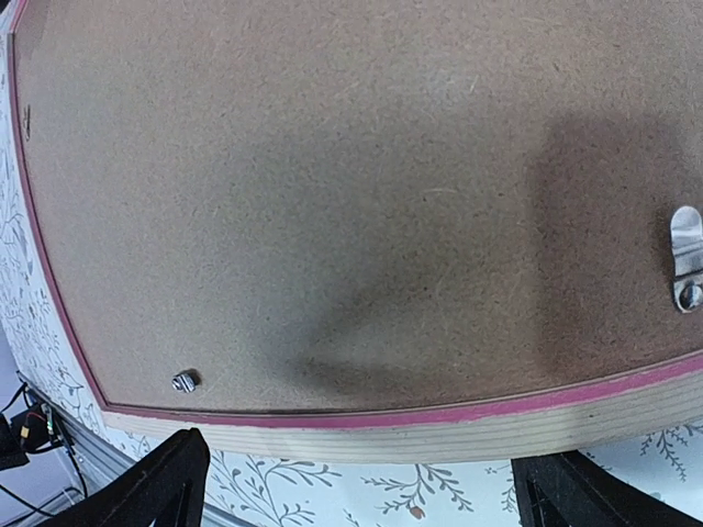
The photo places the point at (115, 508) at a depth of 5 centimetres.
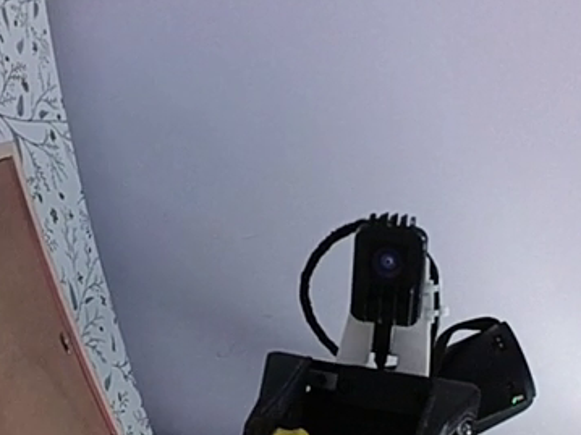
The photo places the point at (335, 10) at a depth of 70 centimetres.
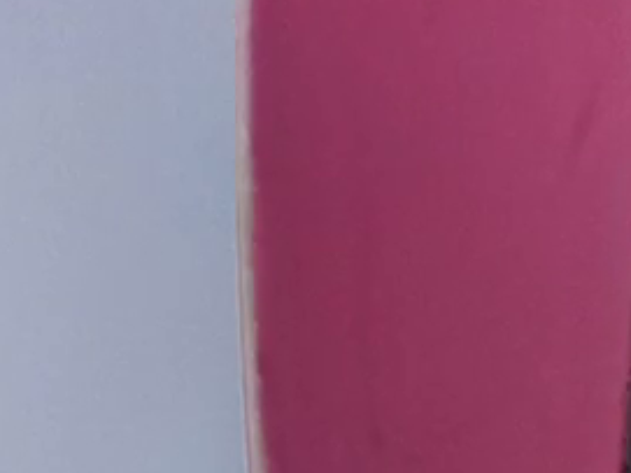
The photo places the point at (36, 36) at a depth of 56 centimetres.
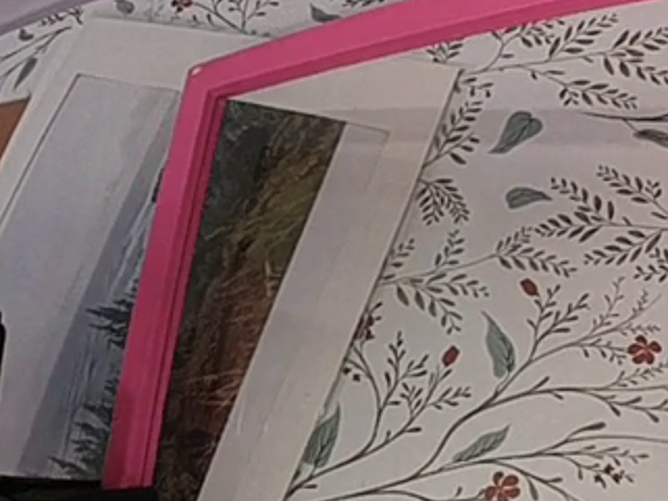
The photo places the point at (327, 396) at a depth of 35 centimetres.
